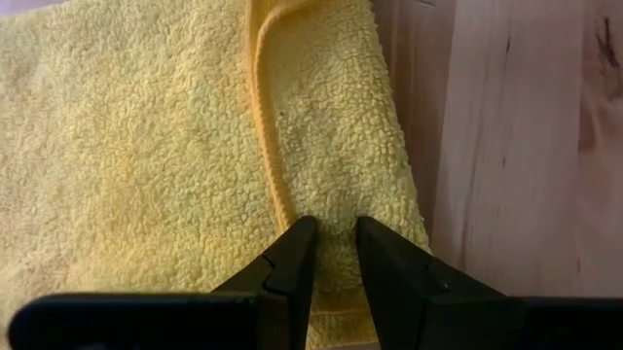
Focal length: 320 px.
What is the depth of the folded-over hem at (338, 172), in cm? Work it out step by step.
Actual span ≈ 4.0 cm
Edges: (286, 182), (407, 161)
Apparent span = √((407 − 286)² + (182 − 161)²) = 123 px
Distance from the camera = focal length × actual span / apparent span = 320 × 4.0 / 123 = 10.4 cm
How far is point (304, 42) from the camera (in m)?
0.116
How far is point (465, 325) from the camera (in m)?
0.047
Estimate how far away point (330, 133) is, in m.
0.105
